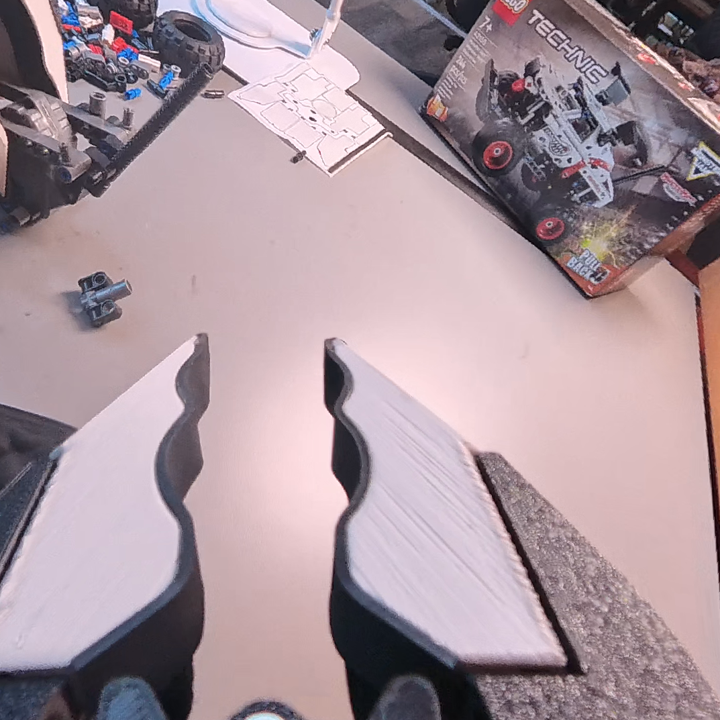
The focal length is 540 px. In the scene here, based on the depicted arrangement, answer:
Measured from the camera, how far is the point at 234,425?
0.833ft

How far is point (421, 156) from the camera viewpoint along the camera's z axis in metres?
0.55

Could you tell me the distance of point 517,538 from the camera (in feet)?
0.27

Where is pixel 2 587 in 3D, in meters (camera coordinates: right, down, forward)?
(-0.047, 0.030, 0.062)

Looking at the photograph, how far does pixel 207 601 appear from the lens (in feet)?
0.65

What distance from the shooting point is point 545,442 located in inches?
14.66

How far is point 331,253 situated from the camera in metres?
0.38

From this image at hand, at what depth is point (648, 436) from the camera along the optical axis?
442 millimetres

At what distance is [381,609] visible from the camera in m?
0.07

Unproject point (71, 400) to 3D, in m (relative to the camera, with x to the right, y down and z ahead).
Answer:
(-0.126, 0.018, 0.216)

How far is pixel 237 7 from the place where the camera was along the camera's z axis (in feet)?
1.68

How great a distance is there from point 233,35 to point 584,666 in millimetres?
544

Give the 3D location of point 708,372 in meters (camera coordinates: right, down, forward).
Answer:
(0.304, 0.016, 0.549)
